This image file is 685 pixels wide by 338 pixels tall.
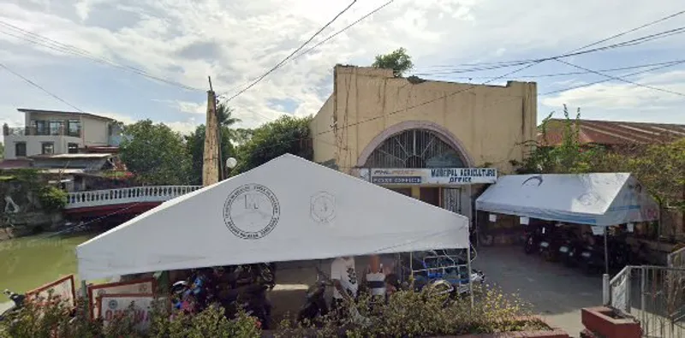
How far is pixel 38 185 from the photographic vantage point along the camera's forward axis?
56.7 feet

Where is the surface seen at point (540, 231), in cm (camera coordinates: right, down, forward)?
(571, 180, 1017)

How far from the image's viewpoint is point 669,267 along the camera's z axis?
16.8 feet

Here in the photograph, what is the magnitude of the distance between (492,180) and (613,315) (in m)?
8.44

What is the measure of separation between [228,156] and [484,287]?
2243cm

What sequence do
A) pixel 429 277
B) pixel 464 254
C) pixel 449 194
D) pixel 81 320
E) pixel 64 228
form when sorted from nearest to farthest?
pixel 81 320
pixel 429 277
pixel 464 254
pixel 449 194
pixel 64 228

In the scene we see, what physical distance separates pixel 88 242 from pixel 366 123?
30.1 ft

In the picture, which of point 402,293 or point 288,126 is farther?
point 288,126

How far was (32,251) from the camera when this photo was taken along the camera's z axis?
1382cm

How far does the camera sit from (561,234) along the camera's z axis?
9.48 metres

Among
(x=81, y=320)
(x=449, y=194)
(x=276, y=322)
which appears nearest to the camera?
(x=81, y=320)

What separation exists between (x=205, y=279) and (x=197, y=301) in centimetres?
52

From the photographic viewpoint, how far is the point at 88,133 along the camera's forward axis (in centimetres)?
3158

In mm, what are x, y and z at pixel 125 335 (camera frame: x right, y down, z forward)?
(-2095, 1603, 3408)

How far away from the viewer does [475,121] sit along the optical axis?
42.4ft

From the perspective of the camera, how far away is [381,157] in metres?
12.2

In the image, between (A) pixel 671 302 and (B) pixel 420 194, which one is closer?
(A) pixel 671 302

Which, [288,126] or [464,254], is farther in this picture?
[288,126]

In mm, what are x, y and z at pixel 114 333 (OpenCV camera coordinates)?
(-2180, 1570, 3373)

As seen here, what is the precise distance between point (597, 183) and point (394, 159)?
228 inches

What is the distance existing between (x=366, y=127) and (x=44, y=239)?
15414 millimetres

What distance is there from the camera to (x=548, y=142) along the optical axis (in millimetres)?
14250

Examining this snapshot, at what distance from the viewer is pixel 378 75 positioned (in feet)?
39.0
